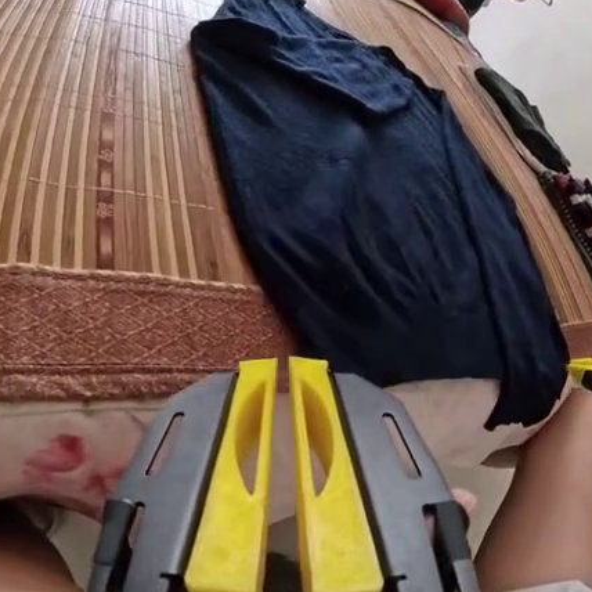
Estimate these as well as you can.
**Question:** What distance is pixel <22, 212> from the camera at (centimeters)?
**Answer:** 25.5 cm

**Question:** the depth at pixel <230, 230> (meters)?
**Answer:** 0.354 m

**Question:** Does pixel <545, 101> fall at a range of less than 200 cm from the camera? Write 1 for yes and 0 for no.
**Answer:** 0

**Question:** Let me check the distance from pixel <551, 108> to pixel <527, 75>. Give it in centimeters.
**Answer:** 52.6 cm

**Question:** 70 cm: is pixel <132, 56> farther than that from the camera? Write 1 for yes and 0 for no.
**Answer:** 0

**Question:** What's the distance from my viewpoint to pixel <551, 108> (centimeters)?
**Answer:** 351.4 cm

